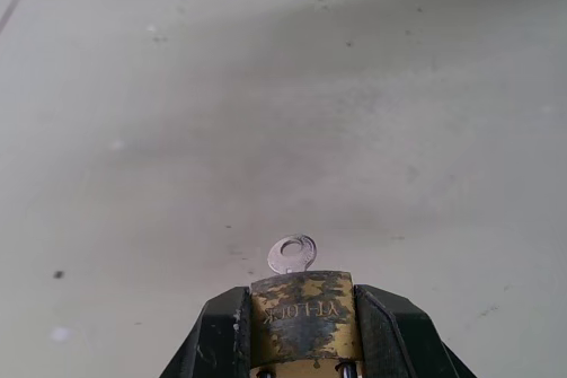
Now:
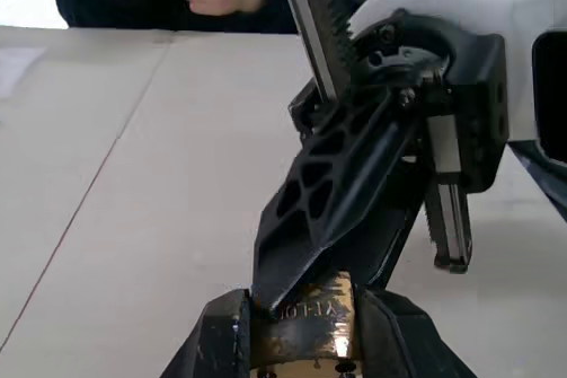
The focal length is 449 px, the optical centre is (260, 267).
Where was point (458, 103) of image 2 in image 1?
moved
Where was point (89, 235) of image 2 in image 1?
[26, 25]
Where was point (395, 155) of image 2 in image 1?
moved
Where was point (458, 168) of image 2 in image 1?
out of view
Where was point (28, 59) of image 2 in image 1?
out of view
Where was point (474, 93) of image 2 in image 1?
moved
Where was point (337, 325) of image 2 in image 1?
moved
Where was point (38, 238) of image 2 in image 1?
out of view
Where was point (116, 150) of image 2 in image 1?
out of view
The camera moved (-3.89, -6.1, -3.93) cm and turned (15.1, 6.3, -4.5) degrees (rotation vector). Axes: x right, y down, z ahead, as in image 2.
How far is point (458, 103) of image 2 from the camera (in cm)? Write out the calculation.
In image 1: it moved, so can't triangulate
Estimated depth ≈ 11.2 cm
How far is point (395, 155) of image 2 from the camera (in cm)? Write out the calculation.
In image 1: it moved, so can't triangulate
Estimated depth ≈ 11.0 cm
